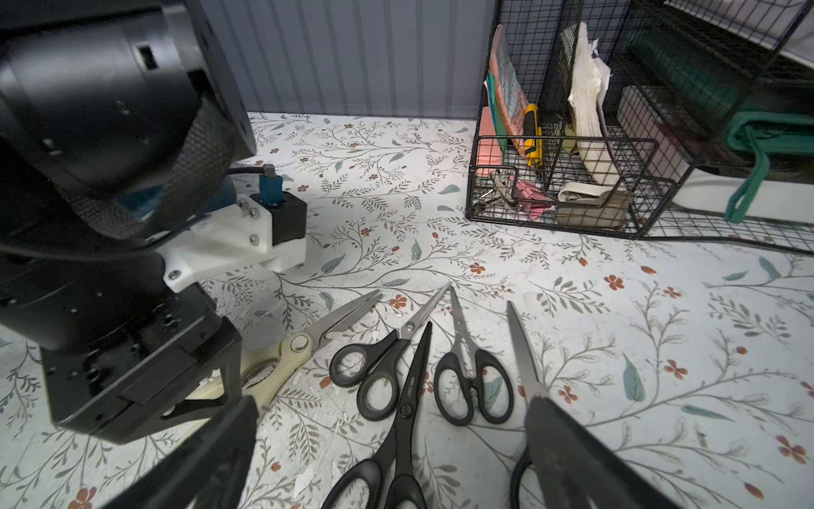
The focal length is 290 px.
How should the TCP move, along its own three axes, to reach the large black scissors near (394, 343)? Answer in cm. 0.2 centimeters left, 9.9 centimeters down, 13.3 centimeters forward
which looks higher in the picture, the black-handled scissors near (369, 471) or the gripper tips the gripper tips
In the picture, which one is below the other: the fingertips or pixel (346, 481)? pixel (346, 481)
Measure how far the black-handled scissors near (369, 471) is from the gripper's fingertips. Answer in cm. 13.7 centimeters
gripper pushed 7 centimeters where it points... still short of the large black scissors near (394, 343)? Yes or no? yes
